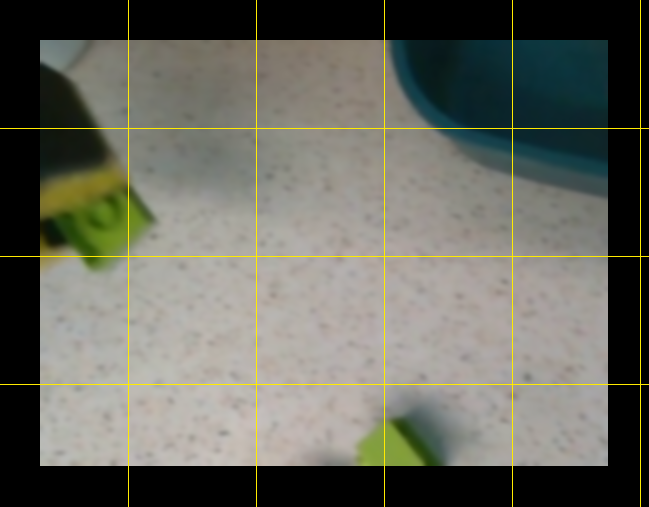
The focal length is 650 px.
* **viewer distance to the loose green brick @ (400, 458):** 256 millimetres.
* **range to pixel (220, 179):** 345 millimetres.
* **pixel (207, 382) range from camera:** 324 millimetres.
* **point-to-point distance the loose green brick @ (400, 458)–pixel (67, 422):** 190 millimetres.
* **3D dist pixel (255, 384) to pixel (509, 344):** 124 millimetres.
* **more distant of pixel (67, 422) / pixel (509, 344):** Pixel (67, 422).
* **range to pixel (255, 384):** 316 millimetres.
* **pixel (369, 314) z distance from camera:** 305 millimetres.
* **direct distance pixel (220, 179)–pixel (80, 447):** 159 millimetres.
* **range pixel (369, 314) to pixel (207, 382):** 90 millimetres.
